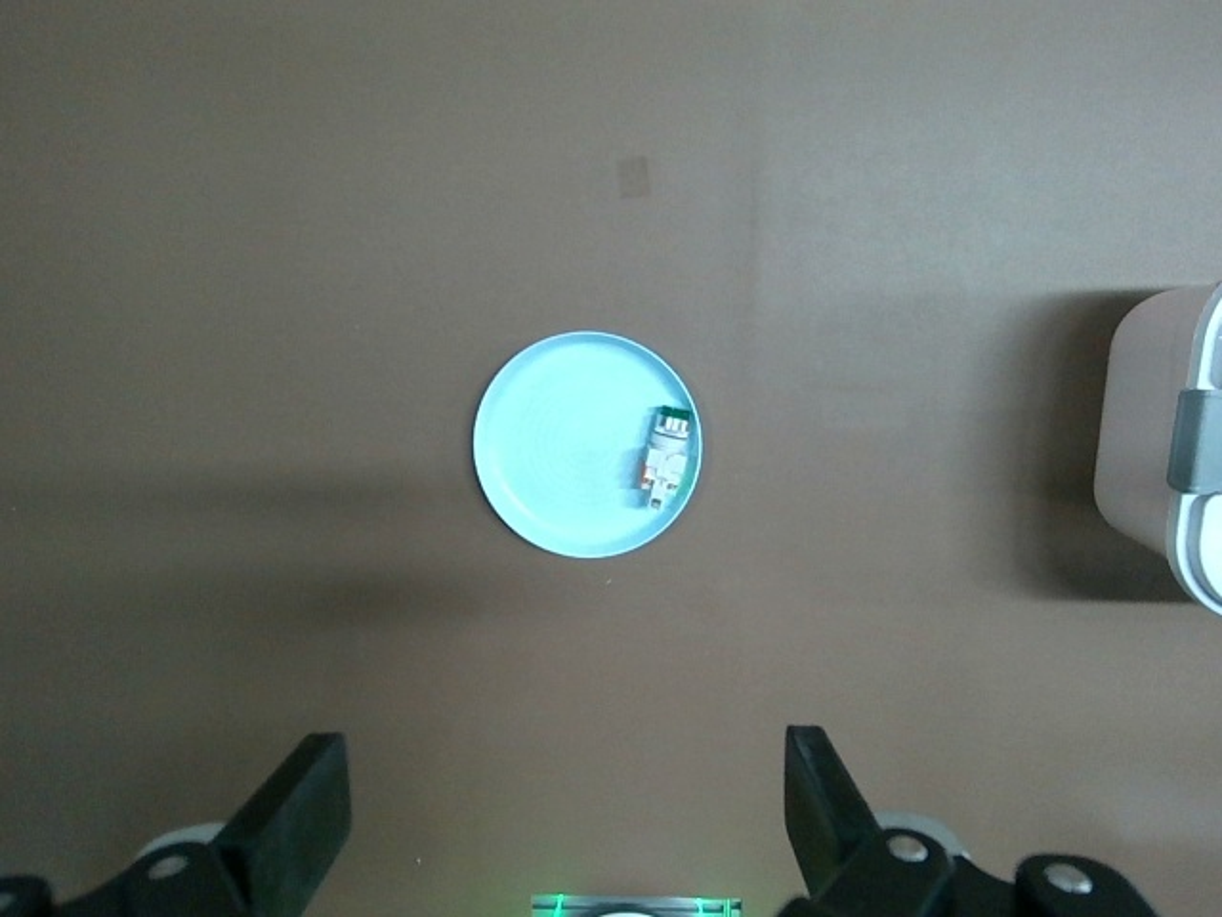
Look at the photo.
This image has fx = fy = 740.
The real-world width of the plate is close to 18.6 cm.
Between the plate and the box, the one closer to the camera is the box.
